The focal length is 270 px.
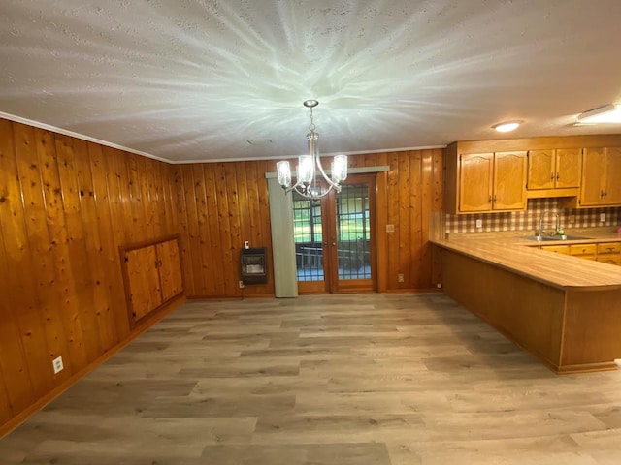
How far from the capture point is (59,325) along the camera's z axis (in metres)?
2.35

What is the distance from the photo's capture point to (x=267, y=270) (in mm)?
4418

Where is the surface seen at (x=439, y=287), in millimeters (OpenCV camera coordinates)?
(2077, 886, 4297)

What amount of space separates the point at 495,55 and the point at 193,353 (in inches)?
139

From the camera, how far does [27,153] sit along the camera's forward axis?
7.13 ft

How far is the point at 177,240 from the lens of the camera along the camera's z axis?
4285mm

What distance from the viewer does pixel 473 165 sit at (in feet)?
12.2

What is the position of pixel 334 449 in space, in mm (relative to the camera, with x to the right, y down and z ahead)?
(151, 1375, 1686)

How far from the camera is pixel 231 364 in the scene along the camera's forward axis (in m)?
2.64

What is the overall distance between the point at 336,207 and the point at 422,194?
4.45ft

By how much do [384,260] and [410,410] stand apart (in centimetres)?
251

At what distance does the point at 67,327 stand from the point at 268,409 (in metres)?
2.00

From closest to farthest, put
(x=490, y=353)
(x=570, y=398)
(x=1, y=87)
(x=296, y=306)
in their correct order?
(x=1, y=87) < (x=570, y=398) < (x=490, y=353) < (x=296, y=306)

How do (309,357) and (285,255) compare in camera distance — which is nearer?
(309,357)

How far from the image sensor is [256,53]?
1374 millimetres

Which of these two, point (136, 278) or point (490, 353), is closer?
point (490, 353)

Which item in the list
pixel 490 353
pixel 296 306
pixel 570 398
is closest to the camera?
pixel 570 398

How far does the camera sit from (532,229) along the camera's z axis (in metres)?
4.12

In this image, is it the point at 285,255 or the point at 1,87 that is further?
the point at 285,255

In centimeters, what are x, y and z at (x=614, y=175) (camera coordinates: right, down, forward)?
(417, -78, 365)

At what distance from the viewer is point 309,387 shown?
2.25 metres

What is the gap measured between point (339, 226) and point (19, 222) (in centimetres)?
357

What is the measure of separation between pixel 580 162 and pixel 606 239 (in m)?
1.09
